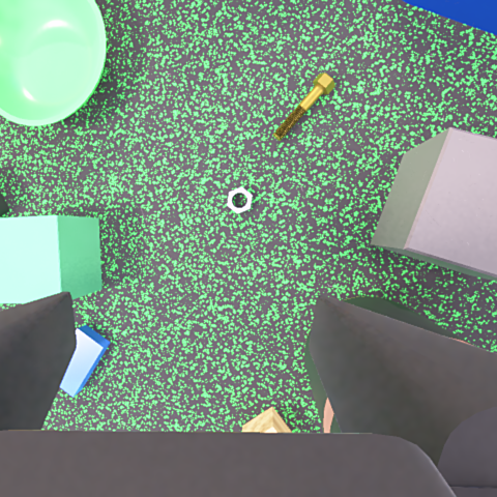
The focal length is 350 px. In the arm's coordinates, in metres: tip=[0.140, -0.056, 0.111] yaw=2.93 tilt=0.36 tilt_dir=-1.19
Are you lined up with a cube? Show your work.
Cube: at (481, 206)
Spot straight below the gripper: (233, 273)
Gap right in the image ≈ 0.100 m
Gap up in the image ≈ 0.036 m
Image right, in the arm's axes = (cos(yaw), sin(yaw)) = (cos(2.93), sin(2.93)) = (-0.978, 0.210)
Image up, in the arm's axes = (-sin(yaw), cos(yaw)) = (-0.210, -0.978)
Move = gap right · image right + gap up · image up = 0.100 · (-0.978, 0.210) + 0.036 · (-0.210, -0.978) = (-0.105, -0.014) m
New position = tip + move = (0.140, -0.056) + (-0.105, -0.014) = (0.035, -0.070) m
Distance to move = √((-0.105)² + (-0.014)²) = 0.106 m
Lined up (within 0.02 m)? 0.106 ≥ 0.02, so no
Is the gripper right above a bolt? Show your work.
Bolt: at (319, 89)
Spot straight below the gripper: (233, 273)
Gap right in the image ≈ 0.044 m
Gap up in the image ≈ 0.099 m
Image right, in the arm's axes = (cos(yaw), sin(yaw)) = (cos(2.93), sin(2.93)) = (-0.978, 0.210)
Image up, in the arm's axes = (-sin(yaw), cos(yaw)) = (-0.210, -0.978)
Move = gap right · image right + gap up · image up = 0.044 · (-0.978, 0.210) + 0.099 · (-0.210, -0.978) = (-0.064, -0.088) m
New position = tip + move = (0.140, -0.056) + (-0.064, -0.088) = (0.076, -0.144) m
Distance to move = √((-0.064)² + (-0.088)²) = 0.109 m
Lined up (within 0.02 m)? 0.109 ≥ 0.02, so no
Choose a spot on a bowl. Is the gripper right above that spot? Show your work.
Bowl: at (38, 57)
Spot straight below the gripper: (233, 273)
Gap right in the image ≈ -0.121 m
Gap up in the image ≈ 0.130 m
Image right, in the arm's axes = (cos(yaw), sin(yaw)) = (cos(2.93), sin(2.93)) = (-0.978, 0.210)
Image up, in the arm's axes = (-sin(yaw), cos(yaw)) = (-0.210, -0.978)
Move = gap right · image right + gap up · image up = -0.121 · (-0.978, 0.210) + 0.130 · (-0.210, -0.978) = (0.091, -0.153) m
New position = tip + move = (0.140, -0.056) + (0.091, -0.153) = (0.231, -0.209) m
Distance to move = √(0.091² + (-0.153)²) = 0.178 m
Lined up (within 0.02 m)? 0.178 ≥ 0.02, so no
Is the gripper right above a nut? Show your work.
Nut: at (234, 194)
Spot straight below the gripper: (233, 273)
Gap right in the image ≈ 0.002 m
Gap up in the image ≈ 0.045 m
Image right, in the arm's axes = (cos(yaw), sin(yaw)) = (cos(2.93), sin(2.93)) = (-0.978, 0.210)
Image up, in the arm's axes = (-sin(yaw), cos(yaw)) = (-0.210, -0.978)
Move = gap right · image right + gap up · image up = 0.002 · (-0.978, 0.210) + 0.045 · (-0.210, -0.978) = (-0.011, -0.044) m
New position = tip + move = (0.140, -0.056) + (-0.011, -0.044) = (0.129, -0.100) m
Distance to move = √((-0.011)² + (-0.044)²) = 0.045 m
Lined up (within 0.02 m)? 0.045 ≥ 0.02, so no
